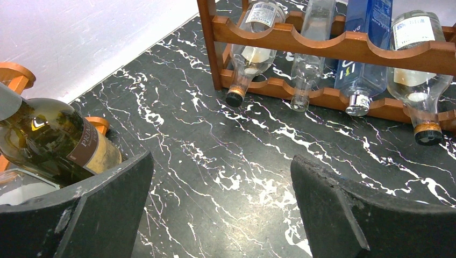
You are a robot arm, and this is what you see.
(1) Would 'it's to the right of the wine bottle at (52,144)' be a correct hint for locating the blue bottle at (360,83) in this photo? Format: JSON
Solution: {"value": "yes"}
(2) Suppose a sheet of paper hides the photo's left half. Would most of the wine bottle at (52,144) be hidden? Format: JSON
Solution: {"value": "yes"}
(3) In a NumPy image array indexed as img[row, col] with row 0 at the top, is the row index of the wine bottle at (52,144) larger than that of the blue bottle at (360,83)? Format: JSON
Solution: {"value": "yes"}
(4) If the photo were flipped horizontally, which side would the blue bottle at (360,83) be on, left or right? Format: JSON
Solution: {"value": "left"}
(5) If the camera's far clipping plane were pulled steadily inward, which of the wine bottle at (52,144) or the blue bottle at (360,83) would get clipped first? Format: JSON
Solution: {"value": "the blue bottle"}
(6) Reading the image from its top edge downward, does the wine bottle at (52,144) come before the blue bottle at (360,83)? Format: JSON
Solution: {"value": "no"}
